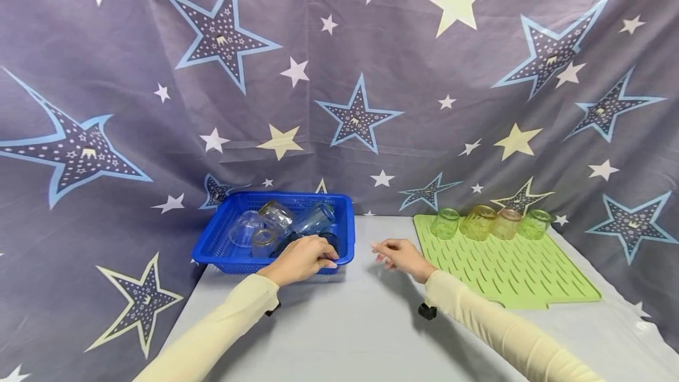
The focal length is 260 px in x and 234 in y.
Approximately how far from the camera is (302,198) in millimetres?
766

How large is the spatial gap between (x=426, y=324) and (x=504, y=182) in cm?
49.2

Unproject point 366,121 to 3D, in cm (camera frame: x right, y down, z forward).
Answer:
(4.2, -17.7, 59.4)

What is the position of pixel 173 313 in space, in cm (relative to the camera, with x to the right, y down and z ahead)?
(-35.9, 28.1, 53.2)

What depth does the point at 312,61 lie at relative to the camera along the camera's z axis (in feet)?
1.766

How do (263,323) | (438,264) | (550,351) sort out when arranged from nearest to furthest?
(550,351), (263,323), (438,264)

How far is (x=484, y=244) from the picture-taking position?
748mm

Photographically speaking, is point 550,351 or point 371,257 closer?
point 550,351

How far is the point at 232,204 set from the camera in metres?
0.735

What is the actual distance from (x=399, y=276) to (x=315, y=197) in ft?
1.094

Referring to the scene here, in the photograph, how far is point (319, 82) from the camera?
1.852ft

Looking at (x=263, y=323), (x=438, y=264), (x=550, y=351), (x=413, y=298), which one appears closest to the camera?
(x=550, y=351)

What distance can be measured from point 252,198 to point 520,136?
749mm

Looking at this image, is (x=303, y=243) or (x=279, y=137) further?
(x=279, y=137)

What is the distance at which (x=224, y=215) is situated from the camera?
2.232 feet

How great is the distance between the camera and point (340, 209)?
754mm

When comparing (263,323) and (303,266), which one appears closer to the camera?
(303,266)

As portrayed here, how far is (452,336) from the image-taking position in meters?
0.521

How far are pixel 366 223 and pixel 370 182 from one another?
164 mm

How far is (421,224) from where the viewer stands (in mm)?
806

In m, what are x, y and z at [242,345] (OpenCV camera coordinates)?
(-0.206, 0.336, 0.504)

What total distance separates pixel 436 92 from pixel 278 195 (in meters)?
0.511

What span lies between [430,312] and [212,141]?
0.610 m
